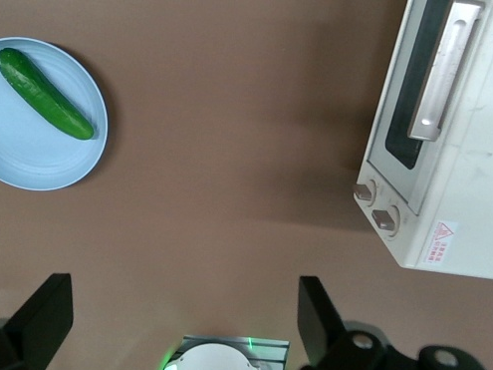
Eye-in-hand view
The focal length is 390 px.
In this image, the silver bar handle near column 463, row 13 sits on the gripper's right.
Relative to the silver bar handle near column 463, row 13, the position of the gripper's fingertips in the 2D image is lower.
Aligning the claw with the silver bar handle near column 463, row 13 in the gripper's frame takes 230 millimetres right and 145 millimetres up.
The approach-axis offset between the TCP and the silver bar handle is 208 millimetres.
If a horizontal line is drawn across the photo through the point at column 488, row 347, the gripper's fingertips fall above it.
